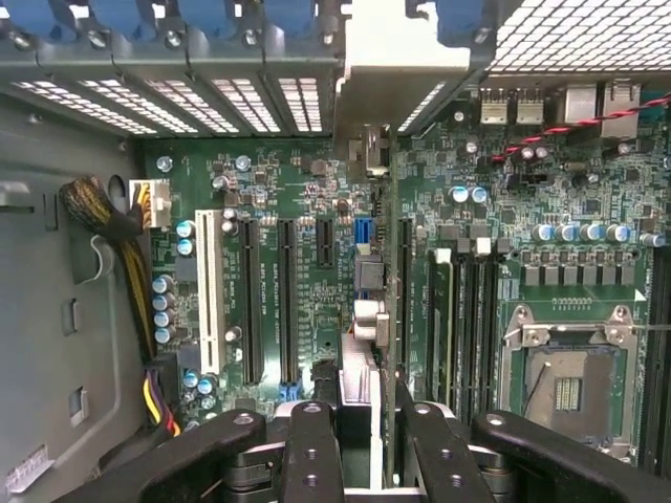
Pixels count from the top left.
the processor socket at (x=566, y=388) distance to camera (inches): 9.1
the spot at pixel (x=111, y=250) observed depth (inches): 7.2
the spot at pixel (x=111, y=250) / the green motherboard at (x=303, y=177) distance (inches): 3.9
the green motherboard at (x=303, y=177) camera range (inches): 8.6
